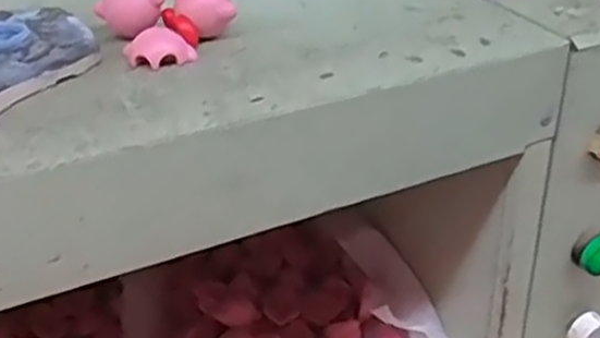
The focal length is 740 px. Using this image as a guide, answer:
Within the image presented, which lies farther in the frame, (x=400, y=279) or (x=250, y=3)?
(x=400, y=279)

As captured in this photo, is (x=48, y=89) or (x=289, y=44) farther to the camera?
(x=289, y=44)

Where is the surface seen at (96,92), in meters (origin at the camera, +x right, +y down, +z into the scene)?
(-0.092, -0.035, 0.332)

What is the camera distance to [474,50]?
368 mm

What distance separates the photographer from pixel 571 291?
49.6 centimetres

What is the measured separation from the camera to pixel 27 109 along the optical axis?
32.1cm

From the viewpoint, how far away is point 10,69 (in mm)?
338

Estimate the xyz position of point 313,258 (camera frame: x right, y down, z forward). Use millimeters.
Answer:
(11, 76, 625)

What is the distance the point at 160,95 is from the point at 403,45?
0.125 m

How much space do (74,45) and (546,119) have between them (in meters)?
0.249

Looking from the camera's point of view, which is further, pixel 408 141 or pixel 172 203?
pixel 408 141

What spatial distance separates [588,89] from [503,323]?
0.533 feet

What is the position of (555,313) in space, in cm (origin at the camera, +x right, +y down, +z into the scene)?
(17.6, 9.9, 50.6)

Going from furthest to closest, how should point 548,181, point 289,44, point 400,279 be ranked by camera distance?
point 400,279 > point 548,181 > point 289,44

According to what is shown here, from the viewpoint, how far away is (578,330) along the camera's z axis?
0.490m

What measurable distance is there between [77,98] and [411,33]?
0.170 m

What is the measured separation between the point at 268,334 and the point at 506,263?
0.194m

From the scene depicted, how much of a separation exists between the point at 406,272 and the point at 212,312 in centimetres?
15.0

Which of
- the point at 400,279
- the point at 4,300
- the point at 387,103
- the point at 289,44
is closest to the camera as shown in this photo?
the point at 4,300

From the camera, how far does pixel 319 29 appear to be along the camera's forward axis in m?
0.393

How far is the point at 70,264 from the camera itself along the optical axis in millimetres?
311

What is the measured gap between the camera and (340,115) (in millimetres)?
330

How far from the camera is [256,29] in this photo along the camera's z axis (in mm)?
396
